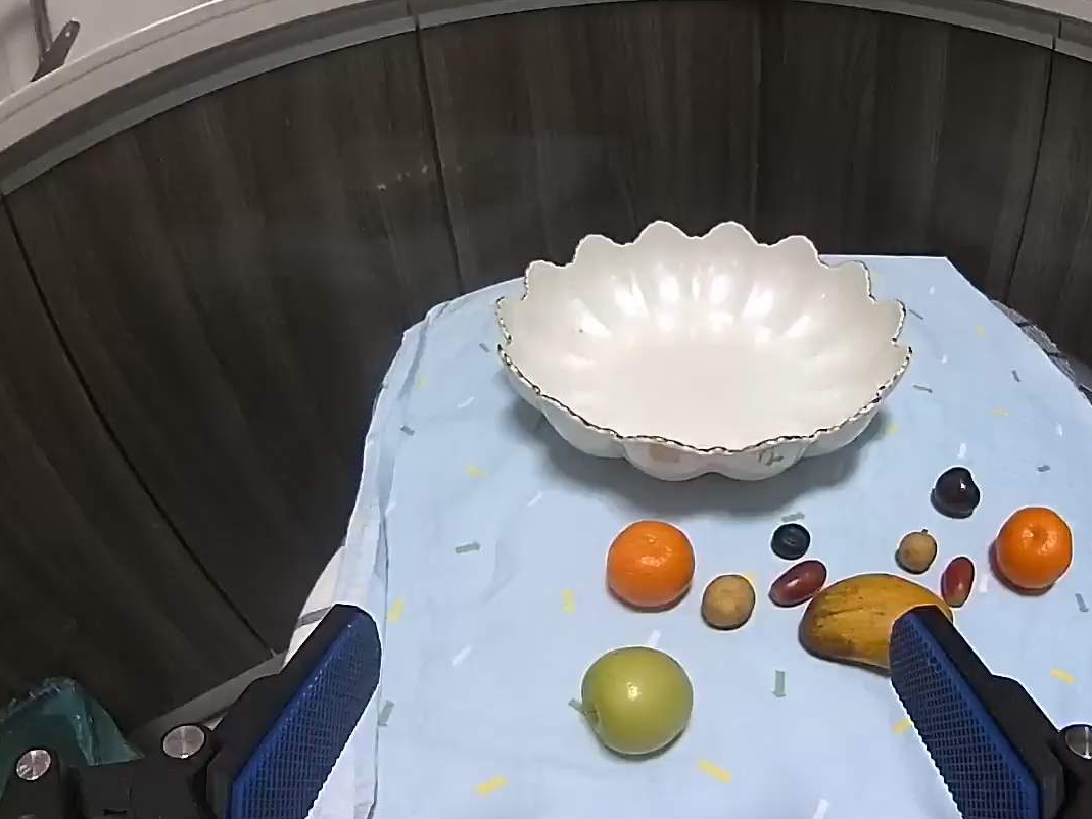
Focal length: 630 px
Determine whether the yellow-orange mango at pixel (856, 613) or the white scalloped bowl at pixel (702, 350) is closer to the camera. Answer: The yellow-orange mango is closest.
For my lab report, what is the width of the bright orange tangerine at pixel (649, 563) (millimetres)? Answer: Something like 44 millimetres.
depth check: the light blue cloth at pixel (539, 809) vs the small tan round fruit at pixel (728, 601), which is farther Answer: That would be the small tan round fruit.
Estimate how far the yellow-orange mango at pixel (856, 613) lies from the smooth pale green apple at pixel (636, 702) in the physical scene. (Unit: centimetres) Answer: The distance is about 11.4 centimetres.
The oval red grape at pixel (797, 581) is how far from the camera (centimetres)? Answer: Looks like 31.2 centimetres.
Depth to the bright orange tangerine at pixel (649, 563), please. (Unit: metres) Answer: Estimated at 0.306 metres.
